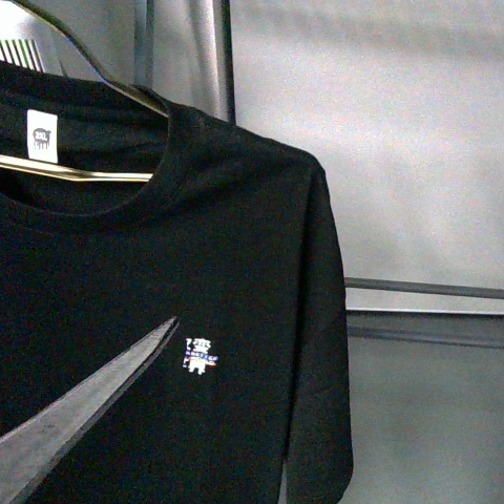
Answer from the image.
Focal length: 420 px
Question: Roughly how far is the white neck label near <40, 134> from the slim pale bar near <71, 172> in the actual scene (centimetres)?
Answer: ~3.0 centimetres

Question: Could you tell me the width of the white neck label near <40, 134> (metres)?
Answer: Maybe 0.019 metres.

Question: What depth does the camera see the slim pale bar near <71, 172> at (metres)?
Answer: I'd estimate 0.283 metres.

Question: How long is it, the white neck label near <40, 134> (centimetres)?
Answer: Probably 3.2 centimetres.

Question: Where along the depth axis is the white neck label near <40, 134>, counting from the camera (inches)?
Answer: Estimated at 10.8 inches.

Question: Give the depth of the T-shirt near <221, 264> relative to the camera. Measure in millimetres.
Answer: About 326 millimetres.

